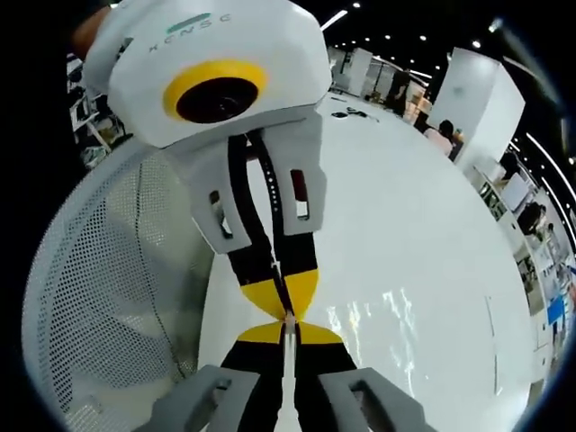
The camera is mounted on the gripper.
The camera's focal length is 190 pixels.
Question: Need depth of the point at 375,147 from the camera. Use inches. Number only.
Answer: 21.8

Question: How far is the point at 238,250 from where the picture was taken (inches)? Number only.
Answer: 4.2

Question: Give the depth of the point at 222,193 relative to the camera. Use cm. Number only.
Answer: 9.1

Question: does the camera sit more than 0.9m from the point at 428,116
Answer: Yes.

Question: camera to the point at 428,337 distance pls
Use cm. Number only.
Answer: 19.1

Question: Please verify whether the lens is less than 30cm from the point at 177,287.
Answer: Yes.

